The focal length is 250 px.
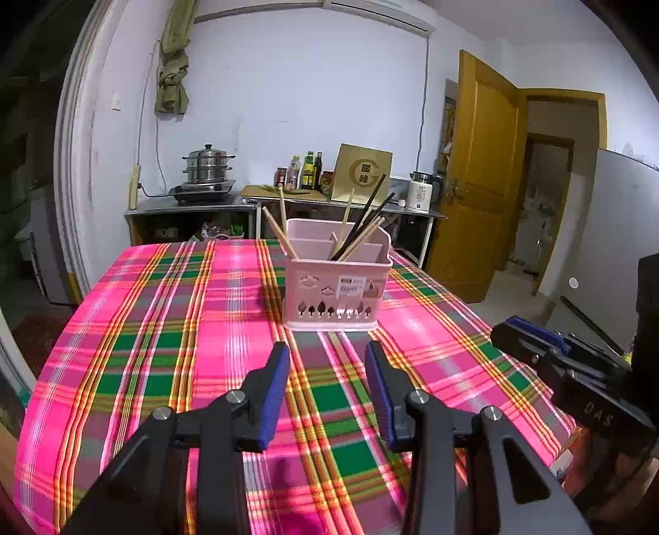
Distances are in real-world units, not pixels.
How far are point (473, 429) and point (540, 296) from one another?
3541 millimetres

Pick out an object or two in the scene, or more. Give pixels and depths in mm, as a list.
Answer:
- kettle (422, 191): 1314 mm
- gold box (363, 173): 1215 mm
- pink utensil basket (336, 284): 340 mm
- steamer pot (208, 163): 1143 mm
- yellow door (482, 173): 1409 mm
- table stand metal shelves (198, 210): 1087 mm

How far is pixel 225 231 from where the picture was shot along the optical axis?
122.9 centimetres

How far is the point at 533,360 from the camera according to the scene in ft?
0.359

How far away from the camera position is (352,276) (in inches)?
13.24

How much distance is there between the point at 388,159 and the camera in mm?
1202

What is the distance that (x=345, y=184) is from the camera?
125.2 centimetres

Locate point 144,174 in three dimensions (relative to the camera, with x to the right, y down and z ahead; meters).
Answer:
(-1.050, -0.628, 1.092)

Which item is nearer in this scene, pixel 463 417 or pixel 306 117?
pixel 463 417

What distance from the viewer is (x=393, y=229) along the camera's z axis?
169.4 cm

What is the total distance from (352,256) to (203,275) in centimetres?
30.3

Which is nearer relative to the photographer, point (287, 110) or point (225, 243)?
point (225, 243)

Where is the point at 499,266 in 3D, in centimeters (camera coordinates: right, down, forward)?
(237.6, -22.4, 287.3)

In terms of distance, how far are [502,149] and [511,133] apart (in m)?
0.191

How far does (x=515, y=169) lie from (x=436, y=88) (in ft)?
2.907

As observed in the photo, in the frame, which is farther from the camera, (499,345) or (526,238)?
(526,238)

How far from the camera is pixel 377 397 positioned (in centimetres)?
8.8

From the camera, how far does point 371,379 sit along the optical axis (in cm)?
10.3
